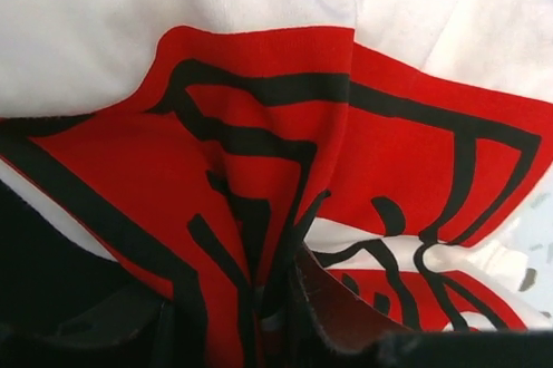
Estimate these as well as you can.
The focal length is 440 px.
Quick one: depth of the cloth at (x=220, y=83) (millimeters)?
113 millimetres.

How much left-right adjustment before the fingers are lined up with the cloth at (x=220, y=83) (millimeters)?
Left: 5 millimetres.

